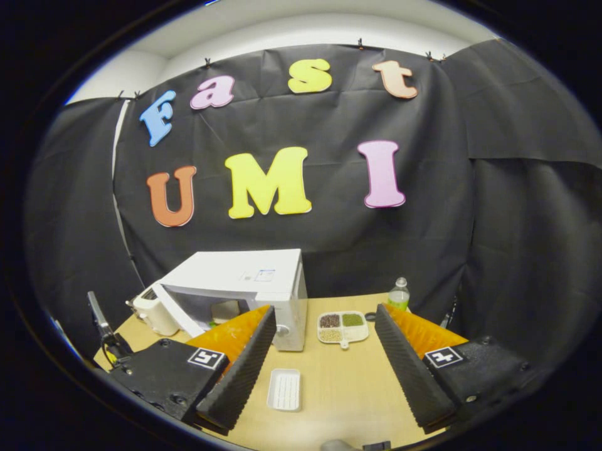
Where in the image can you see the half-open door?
[173, 315]

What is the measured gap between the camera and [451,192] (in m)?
0.67

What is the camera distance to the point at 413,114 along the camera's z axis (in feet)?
2.07

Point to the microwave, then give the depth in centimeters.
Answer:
[248,275], 51.4 centimeters

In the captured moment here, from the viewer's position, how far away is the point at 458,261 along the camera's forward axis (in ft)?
2.34

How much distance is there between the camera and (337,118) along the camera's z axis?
706mm

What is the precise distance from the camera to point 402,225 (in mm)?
753

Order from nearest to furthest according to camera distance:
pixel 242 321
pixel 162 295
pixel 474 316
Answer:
pixel 242 321 → pixel 162 295 → pixel 474 316

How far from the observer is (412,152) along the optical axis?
2.210ft

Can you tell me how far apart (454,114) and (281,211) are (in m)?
0.96

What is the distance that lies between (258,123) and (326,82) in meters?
0.37

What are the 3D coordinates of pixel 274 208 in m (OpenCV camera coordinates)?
(-0.111, -0.078, 0.823)

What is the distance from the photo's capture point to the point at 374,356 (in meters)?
0.41

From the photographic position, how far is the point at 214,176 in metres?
0.80

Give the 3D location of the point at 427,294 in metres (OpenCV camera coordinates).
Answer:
(0.616, 0.386, 0.785)

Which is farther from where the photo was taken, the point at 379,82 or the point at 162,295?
the point at 379,82

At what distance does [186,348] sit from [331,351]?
546 millimetres

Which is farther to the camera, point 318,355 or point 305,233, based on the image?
point 305,233

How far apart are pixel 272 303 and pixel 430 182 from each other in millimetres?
774
